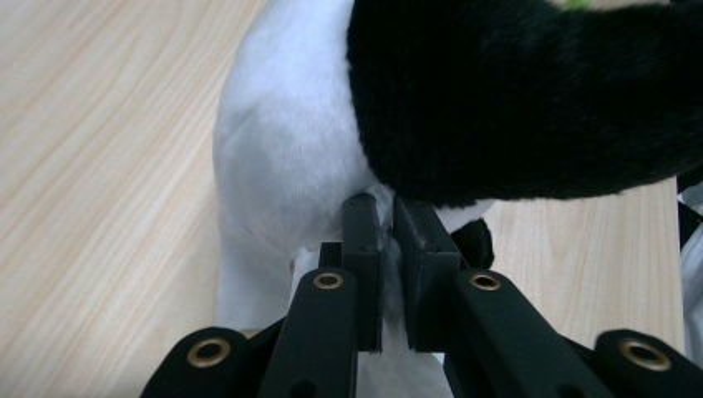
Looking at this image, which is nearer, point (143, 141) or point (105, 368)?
point (105, 368)

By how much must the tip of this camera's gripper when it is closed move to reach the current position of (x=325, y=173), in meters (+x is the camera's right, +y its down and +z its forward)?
(-0.018, -0.016, 0.002)

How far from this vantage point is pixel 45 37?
0.246 m

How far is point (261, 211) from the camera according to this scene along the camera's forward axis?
113 mm

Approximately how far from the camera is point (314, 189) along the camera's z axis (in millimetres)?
107

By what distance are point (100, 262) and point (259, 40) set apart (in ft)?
0.491

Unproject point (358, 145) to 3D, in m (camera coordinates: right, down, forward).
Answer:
(0.002, -0.017, 0.113)

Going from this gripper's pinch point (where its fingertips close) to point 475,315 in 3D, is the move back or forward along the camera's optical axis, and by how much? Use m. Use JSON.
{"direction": "back", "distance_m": 0.052}

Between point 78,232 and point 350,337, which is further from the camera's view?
point 78,232

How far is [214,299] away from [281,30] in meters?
0.134

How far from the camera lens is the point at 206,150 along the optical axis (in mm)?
217

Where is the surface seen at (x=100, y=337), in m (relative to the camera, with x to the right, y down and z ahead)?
(-0.121, 0.067, 0.172)

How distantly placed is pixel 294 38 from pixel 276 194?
0.161 feet

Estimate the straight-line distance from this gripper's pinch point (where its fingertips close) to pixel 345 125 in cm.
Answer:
3.3

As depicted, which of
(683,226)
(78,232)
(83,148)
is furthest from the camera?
(683,226)

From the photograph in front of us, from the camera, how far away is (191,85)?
0.775ft

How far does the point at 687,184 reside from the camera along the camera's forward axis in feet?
1.468

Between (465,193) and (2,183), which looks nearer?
(465,193)

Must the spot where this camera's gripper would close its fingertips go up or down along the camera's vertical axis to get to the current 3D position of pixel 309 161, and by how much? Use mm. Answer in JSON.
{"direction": "up", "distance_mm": 19}

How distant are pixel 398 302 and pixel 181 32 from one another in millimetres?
258

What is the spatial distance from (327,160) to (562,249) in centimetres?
16.2

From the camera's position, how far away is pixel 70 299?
7.01 inches

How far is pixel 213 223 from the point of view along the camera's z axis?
0.652 feet

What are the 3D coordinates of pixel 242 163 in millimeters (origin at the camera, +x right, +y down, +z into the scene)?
(-37, -12, 121)

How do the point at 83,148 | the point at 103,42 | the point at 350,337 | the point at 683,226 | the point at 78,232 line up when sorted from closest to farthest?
the point at 350,337
the point at 78,232
the point at 83,148
the point at 103,42
the point at 683,226

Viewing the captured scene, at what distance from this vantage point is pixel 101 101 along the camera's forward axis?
22.7 cm
